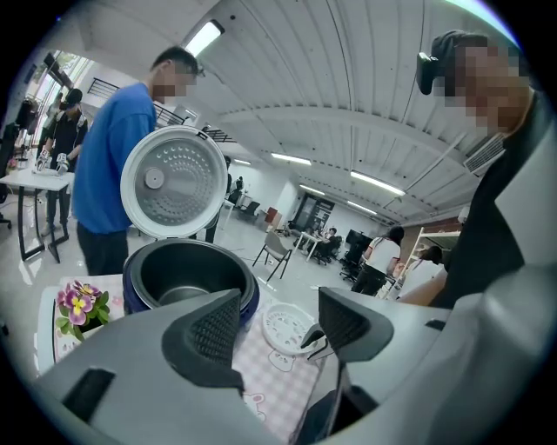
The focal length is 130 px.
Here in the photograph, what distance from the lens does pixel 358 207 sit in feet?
15.157

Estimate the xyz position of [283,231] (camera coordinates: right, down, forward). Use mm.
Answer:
(252, 280, 5112)

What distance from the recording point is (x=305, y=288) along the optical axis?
2395 millimetres

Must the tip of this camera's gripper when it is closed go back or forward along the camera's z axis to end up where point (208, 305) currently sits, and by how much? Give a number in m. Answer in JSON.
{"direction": "back", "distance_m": 0.048}

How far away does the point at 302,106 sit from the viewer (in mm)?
1753

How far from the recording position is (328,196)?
16.090 feet

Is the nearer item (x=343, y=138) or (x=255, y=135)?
(x=343, y=138)

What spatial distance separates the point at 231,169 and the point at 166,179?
5.520 meters

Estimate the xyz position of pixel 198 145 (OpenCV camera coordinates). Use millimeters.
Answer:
(-184, -187, 258)

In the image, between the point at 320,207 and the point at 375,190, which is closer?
the point at 375,190

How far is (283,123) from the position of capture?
2473mm

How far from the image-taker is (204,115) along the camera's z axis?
2579 millimetres

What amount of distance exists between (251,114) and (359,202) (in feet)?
14.902

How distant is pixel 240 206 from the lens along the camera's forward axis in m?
4.853

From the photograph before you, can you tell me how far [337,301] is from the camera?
0.068 meters

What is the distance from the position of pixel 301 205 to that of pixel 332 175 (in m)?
1.707

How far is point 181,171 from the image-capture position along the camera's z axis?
0.256 m

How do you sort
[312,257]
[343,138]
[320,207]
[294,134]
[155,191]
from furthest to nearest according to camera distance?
1. [320,207]
2. [312,257]
3. [294,134]
4. [343,138]
5. [155,191]

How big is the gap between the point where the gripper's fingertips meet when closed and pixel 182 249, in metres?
0.296

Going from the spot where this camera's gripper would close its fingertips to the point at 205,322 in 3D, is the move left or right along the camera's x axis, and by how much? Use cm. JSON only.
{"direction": "left", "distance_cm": 4.4}

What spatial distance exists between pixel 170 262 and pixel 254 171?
513.8 centimetres

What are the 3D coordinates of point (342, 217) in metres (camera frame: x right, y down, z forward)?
(2.566, -0.266, 4.845)

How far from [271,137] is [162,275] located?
380.1cm

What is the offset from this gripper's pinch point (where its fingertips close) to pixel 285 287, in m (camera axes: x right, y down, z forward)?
(0.154, 1.066, 2.104)

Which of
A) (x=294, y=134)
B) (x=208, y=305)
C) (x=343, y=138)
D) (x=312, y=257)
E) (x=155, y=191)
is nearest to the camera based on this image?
(x=208, y=305)

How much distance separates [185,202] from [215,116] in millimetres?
4039

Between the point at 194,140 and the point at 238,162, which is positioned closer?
the point at 194,140
